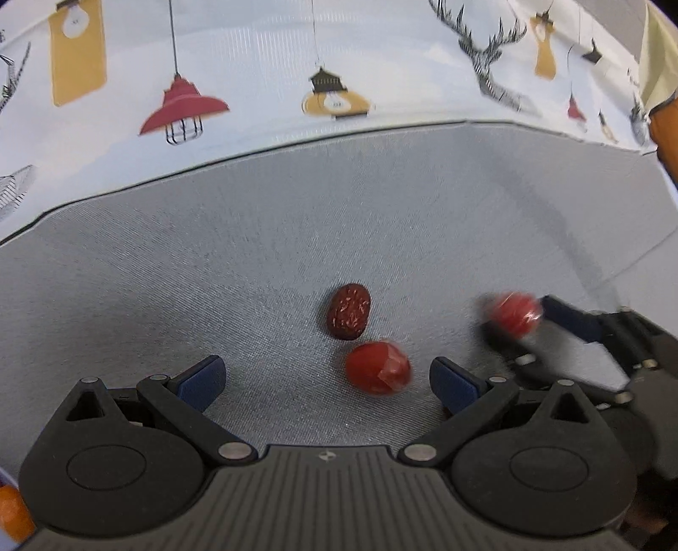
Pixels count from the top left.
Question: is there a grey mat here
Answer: Yes

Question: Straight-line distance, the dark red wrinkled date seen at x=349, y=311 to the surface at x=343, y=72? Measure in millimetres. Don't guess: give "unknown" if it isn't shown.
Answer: ~240 millimeters

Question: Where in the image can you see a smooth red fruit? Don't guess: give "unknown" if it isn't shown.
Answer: x=378, y=368

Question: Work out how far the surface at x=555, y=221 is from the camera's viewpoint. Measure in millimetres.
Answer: ~238 millimeters

